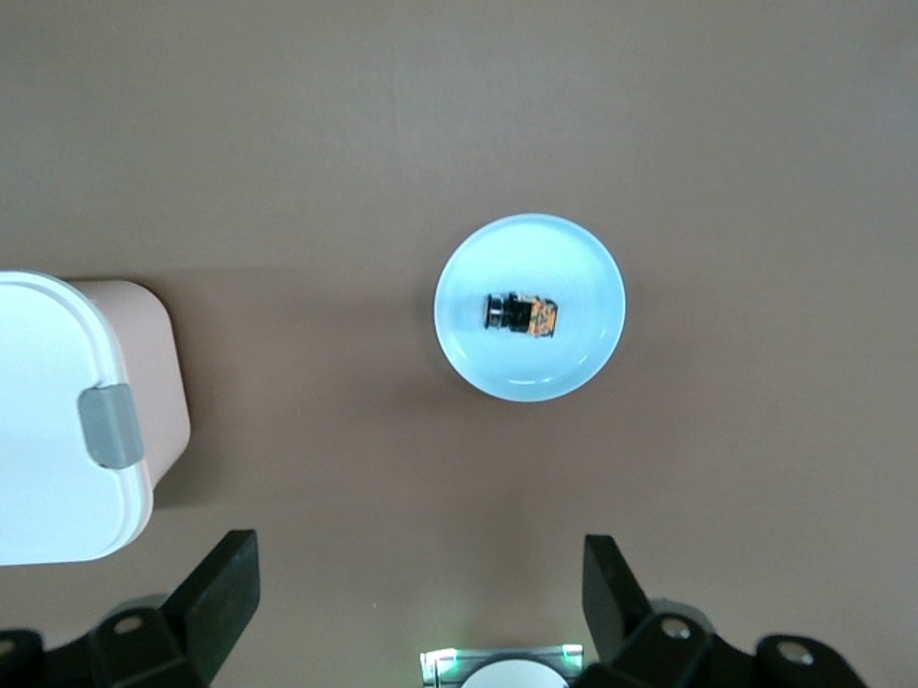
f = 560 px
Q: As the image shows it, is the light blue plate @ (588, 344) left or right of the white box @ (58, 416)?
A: Right.
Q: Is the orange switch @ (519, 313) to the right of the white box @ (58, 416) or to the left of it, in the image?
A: Right.
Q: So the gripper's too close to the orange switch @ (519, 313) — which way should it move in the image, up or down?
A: Down.
